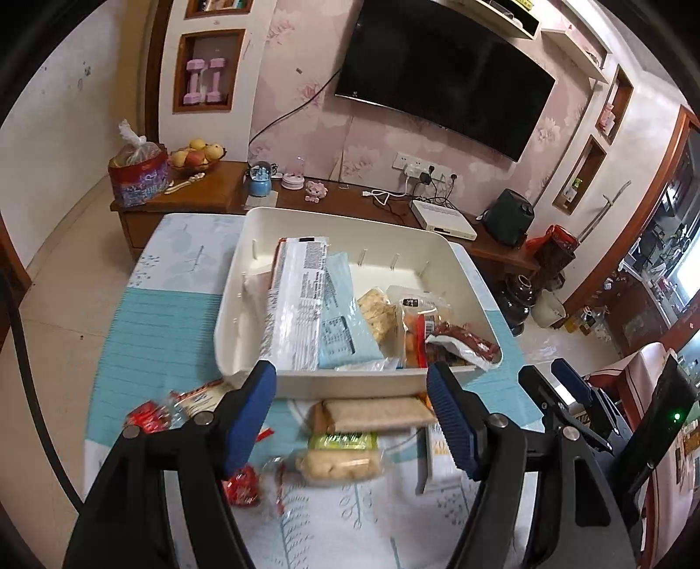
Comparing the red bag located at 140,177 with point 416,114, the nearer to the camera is the red bag located at 140,177.
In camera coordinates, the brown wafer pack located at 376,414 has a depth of 25.2 centimetres.
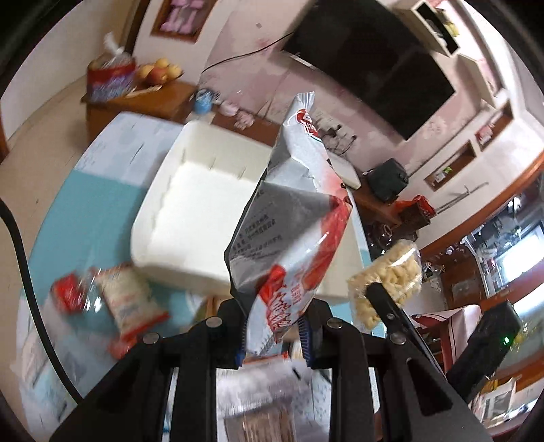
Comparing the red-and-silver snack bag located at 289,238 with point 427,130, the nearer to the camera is the red-and-silver snack bag located at 289,238.
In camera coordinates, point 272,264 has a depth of 6.8 centimetres.
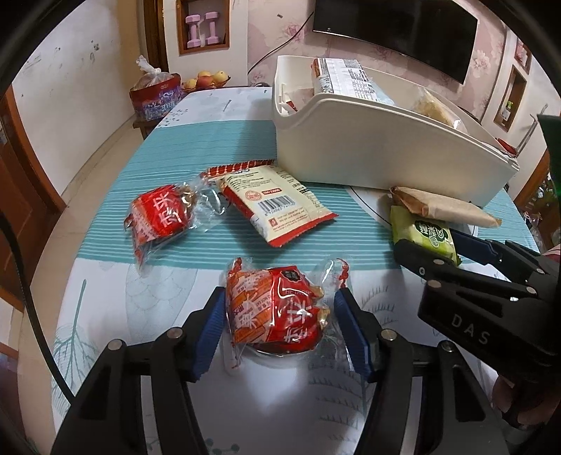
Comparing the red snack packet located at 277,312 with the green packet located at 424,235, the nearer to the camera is the red snack packet.
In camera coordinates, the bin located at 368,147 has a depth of 14.7 centimetres.
